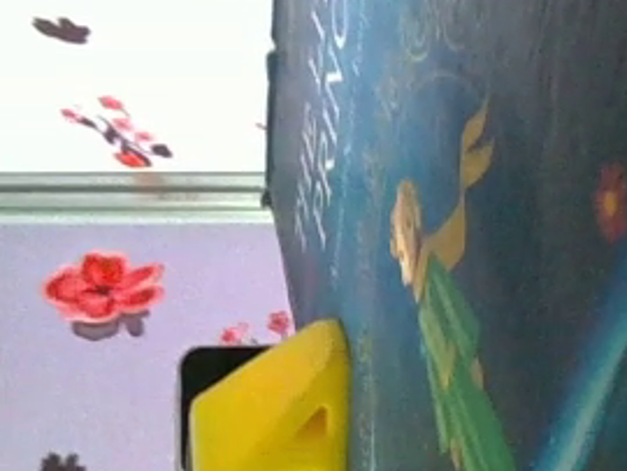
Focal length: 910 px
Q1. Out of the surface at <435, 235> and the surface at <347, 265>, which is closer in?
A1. The surface at <435, 235>

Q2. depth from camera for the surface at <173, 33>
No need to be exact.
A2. Approx. 69 centimeters

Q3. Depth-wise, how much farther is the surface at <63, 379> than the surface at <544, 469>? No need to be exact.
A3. Approx. 77 centimeters

